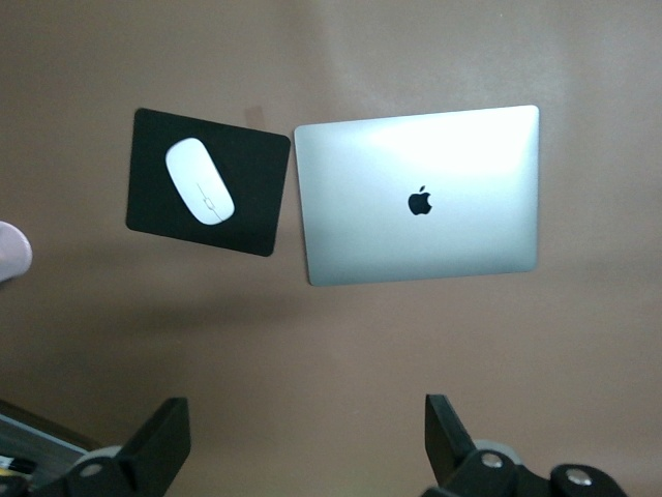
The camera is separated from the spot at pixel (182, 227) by 54.5 cm.
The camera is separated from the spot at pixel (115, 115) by 51.7 cm.
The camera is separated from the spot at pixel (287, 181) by 52.6 cm.
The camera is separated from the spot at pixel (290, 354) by 57.9 cm.
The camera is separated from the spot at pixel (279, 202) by 53.2 cm.
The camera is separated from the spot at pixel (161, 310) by 57.3 cm.
